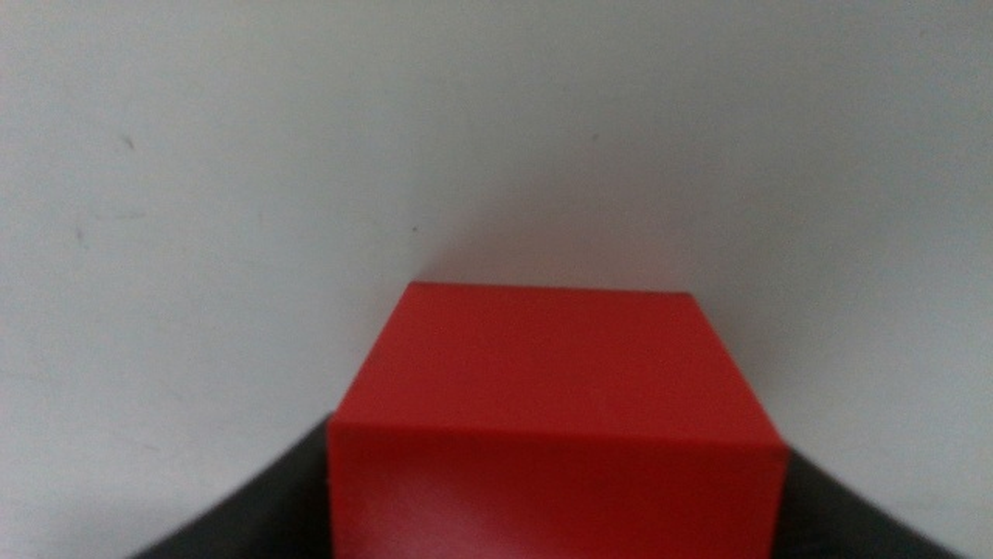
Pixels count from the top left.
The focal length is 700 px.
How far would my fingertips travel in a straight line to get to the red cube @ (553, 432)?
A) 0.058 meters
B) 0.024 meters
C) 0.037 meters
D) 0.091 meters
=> C) 0.037 meters
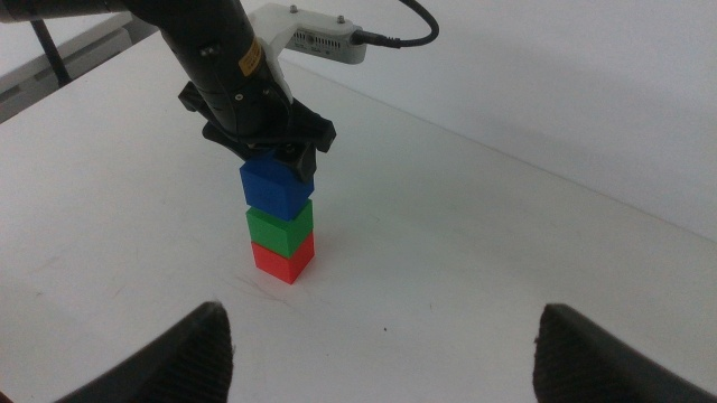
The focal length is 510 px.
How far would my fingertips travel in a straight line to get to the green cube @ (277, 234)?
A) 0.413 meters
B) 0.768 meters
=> A) 0.413 meters
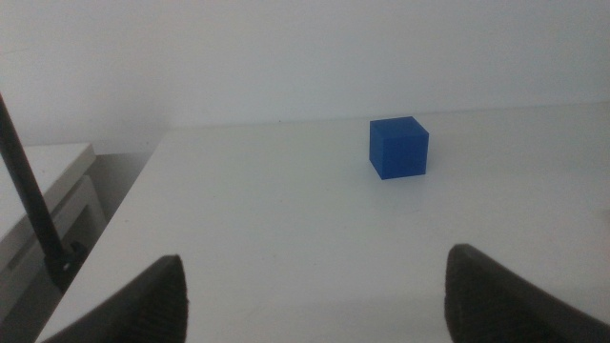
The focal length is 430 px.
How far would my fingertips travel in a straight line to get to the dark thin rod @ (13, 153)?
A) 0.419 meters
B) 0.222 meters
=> A) 0.419 meters
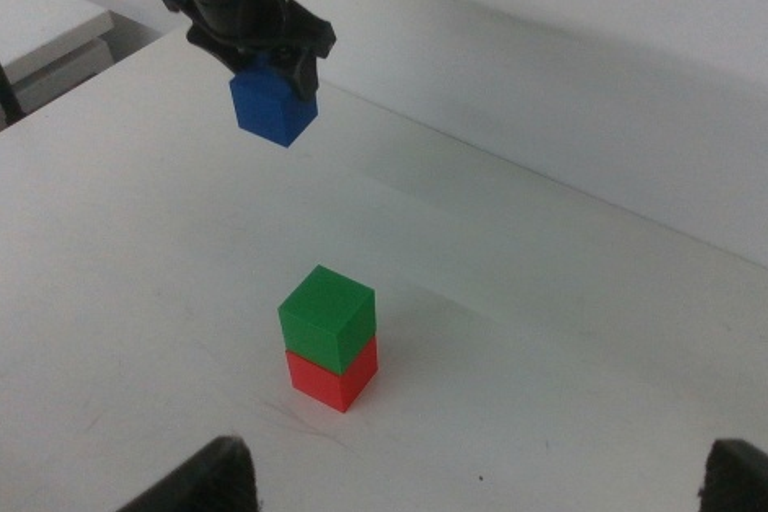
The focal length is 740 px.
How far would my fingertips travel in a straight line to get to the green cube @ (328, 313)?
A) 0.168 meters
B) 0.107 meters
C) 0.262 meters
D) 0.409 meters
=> D) 0.409 meters
